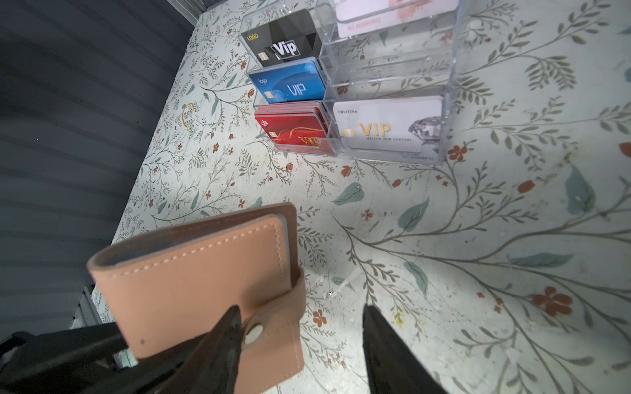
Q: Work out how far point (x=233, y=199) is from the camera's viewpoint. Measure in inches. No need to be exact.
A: 13 inches
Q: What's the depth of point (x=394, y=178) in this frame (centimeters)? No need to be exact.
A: 20 centimeters
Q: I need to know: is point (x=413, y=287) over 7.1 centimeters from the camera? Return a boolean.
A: true
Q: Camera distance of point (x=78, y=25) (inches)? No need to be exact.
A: 18 inches
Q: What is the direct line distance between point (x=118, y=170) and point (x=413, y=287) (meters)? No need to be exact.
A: 0.68 meters
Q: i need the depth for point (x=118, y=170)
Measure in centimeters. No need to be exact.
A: 55 centimeters
